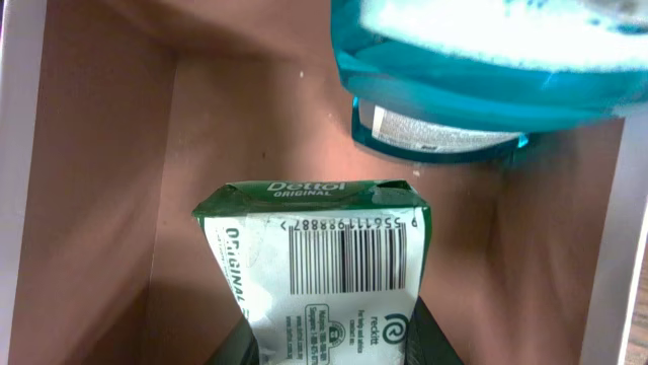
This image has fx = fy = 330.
**Which of the spot at pixel [583, 236] and the spot at pixel [156, 144] is at the greater distance from the camera? Answer in a sentence.**
In terms of distance to the camera, between the spot at pixel [583, 236] and the spot at pixel [156, 144] the larger belongs to the spot at pixel [156, 144].

**Distance of the spot at pixel [162, 55] from the lens? No need to be exact. Answer in a sentence.**
Looking through the camera, the spot at pixel [162, 55] is about 178 mm away.

**From the camera, how far is the spot at pixel [533, 260]? No need to be exact. Answer in a sentence.**
The estimated depth of the spot at pixel [533, 260] from the camera is 129 mm.

**Where along the depth axis is the spot at pixel [540, 298], counting from the camera? No need to be exact. Answer in a sentence.**
Relative to the camera, the spot at pixel [540, 298] sits at a depth of 120 mm.

**What is the true 3D distance from the spot at pixel [252, 349] to the spot at pixel [293, 206]? No need to be exact. Answer in a sentence.**
The vector from the spot at pixel [252, 349] to the spot at pixel [293, 206] has a length of 28 mm.

**How far is the spot at pixel [252, 349] from me, looking through this camera? No need to be exact. Answer in a sentence.**
From the look of it, the spot at pixel [252, 349] is 61 mm from the camera.

**Say the depth of the spot at pixel [293, 206]. No need to be exact. Answer in a sentence.**
The distance between the lens and the spot at pixel [293, 206] is 67 mm.

